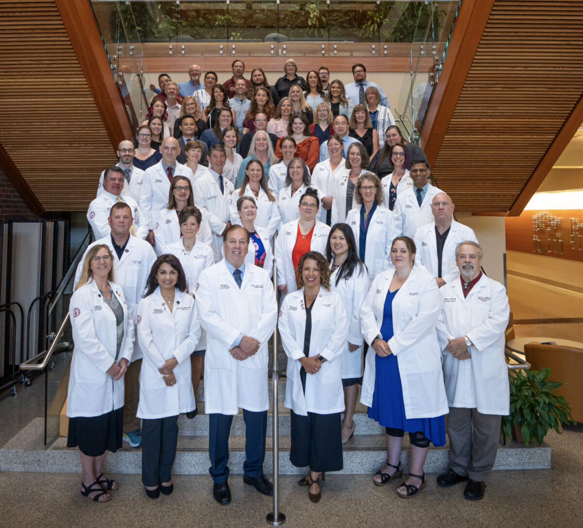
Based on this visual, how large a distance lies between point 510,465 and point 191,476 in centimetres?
254

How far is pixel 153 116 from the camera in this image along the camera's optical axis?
6.99 meters

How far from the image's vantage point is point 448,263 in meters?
4.25

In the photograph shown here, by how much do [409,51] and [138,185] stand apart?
461 centimetres

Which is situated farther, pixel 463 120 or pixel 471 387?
pixel 463 120

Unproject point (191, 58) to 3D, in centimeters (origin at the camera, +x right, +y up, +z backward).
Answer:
(-190, 390, -930)

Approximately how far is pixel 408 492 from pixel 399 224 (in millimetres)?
2421

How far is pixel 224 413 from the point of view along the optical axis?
344 centimetres

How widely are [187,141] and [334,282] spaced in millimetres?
3164

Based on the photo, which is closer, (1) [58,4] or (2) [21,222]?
(1) [58,4]

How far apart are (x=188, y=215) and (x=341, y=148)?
6.84ft

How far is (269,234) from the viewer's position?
500 cm

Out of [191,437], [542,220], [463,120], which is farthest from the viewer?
[542,220]

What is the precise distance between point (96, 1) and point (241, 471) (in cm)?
550

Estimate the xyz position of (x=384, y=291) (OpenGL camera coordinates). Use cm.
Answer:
(69, -21, -364)

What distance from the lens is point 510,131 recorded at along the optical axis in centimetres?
640

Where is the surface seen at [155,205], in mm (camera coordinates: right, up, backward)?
(-1442, 619, -5223)

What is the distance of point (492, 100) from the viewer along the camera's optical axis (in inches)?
237

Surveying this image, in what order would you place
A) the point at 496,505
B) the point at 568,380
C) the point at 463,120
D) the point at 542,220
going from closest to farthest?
the point at 496,505, the point at 568,380, the point at 463,120, the point at 542,220

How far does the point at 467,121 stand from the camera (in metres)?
6.23

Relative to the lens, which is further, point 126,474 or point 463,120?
point 463,120

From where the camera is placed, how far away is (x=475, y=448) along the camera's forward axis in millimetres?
3602

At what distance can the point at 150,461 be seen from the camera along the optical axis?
3.42 m
